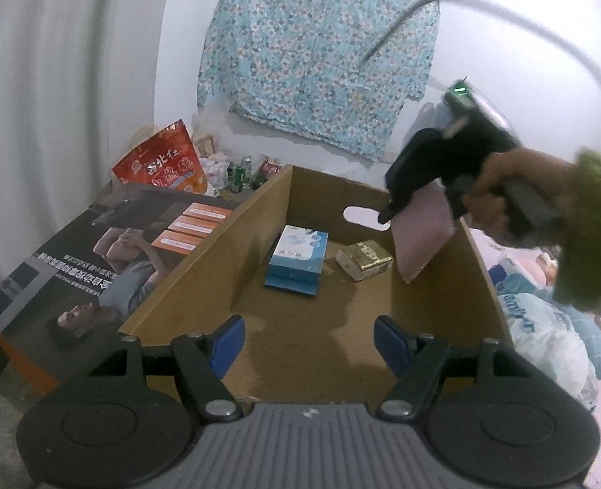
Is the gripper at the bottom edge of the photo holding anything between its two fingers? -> No, its two fingers are apart and there is nothing held between them.
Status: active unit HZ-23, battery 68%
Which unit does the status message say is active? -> The active unit is HZ-23.
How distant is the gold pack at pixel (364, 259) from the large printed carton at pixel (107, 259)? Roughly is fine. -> 42 centimeters
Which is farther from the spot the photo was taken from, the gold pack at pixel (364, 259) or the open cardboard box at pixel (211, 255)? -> the gold pack
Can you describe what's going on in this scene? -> An open cardboard box sits in a room with a couple of small packages inside it, and a person's hand on the right is using a handheld black device over it. A printed panel with a picture of a person lying down is on the left, with a shiny bag behind it. A floral cloth hangs on the pale wall at the back.
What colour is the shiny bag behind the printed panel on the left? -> The shiny bag is red.
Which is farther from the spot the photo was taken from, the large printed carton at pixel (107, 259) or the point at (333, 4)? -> the point at (333, 4)
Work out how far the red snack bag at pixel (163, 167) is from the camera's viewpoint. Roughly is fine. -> 131 centimeters
